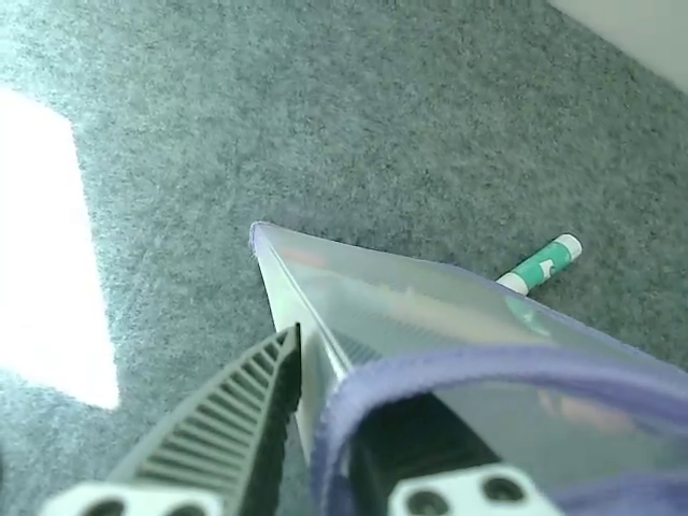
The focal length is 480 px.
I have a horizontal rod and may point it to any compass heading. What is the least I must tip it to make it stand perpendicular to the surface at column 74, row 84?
90°.
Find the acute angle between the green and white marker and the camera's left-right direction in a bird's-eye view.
33°.
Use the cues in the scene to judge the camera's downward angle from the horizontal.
68°.
